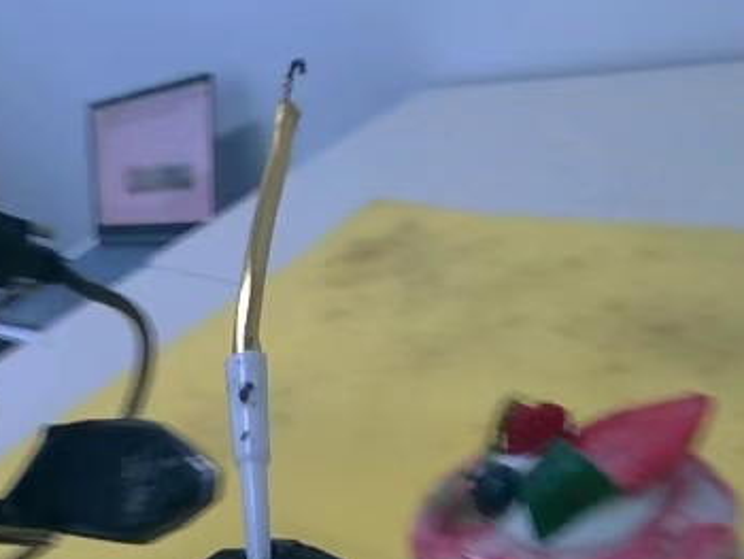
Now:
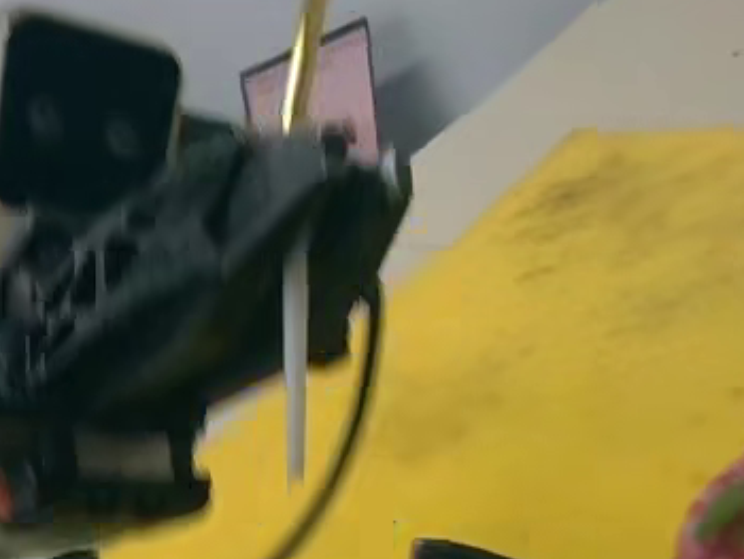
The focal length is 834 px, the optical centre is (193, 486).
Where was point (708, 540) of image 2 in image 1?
[434, 523]
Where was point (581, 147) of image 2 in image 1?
[381, 213]
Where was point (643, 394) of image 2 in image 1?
[407, 421]
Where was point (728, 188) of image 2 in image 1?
[491, 261]
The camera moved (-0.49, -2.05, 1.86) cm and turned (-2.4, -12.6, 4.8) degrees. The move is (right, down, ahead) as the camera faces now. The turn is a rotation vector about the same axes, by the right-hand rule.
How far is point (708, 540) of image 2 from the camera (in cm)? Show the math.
Match in image 1: (434, 523)
Lens distortion: small
With the camera's turn undone = (434, 523) rotated by (2.4, 12.6, -4.8) degrees = (651, 459)
Disparity in y = 459 - 540 = -81 px
Pixels from centre = 459 - 486 = -27 px
Depth = (focal length · move down - pixels from centre · move ahead) / disparity = (834 · (-2.05) - (-27) · 1.86) / (-81) = (-1709.7 - (-50.22)) / (-81) = -1659.48 / (-81) = 20.5 cm
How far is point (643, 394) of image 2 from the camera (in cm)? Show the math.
Match in image 1: (407, 421)
Lens distortion: small
With the camera's turn undone = (407, 421) rotated by (2.4, 12.6, -4.8) degrees = (611, 351)
Disparity in y = 351 - 394 = -43 px
Pixels from centre = 351 - 486 = -135 px
Depth = (focal length · move down - pixels from centre · move ahead) / disparity = (834 · (-2.05) - (-135) · 1.86) / (-43) = (-1709.7 - (-251.1)) / (-43) = -1458.6 / (-43) = 33.9 cm
